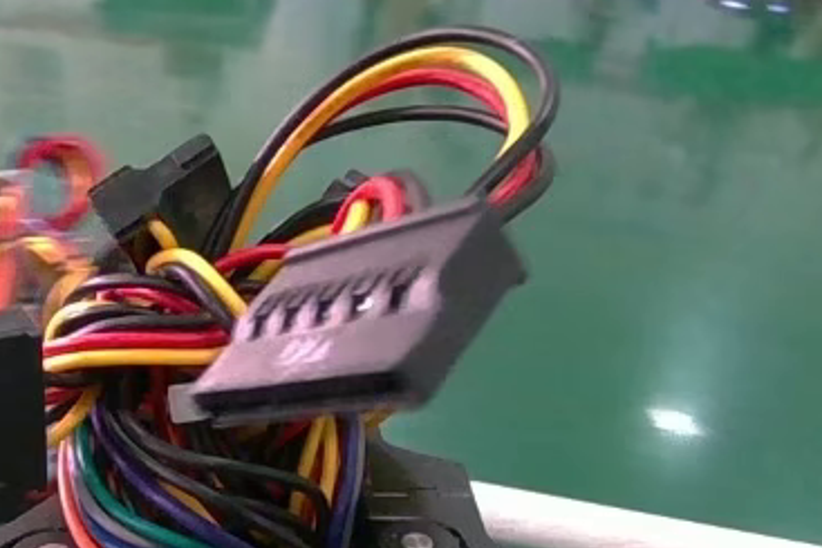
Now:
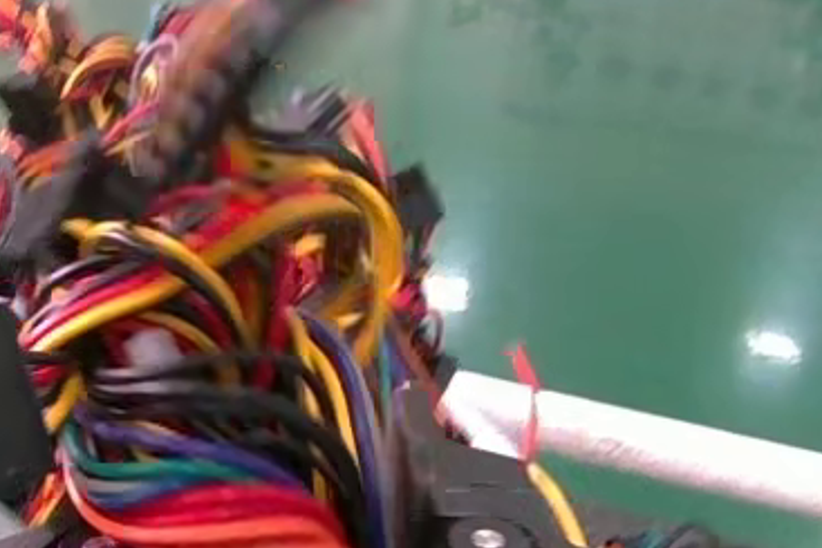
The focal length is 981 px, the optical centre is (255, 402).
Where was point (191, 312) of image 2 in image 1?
moved
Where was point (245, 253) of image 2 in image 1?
moved
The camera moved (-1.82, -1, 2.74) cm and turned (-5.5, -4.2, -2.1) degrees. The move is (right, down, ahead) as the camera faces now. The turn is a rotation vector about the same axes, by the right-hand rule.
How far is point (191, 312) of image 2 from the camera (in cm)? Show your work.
In image 1: it moved, so can't triangulate
Estimated depth ≈ 14.3 cm
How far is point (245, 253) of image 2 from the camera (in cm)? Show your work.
In image 1: it moved, so can't triangulate
Estimated depth ≈ 14.6 cm
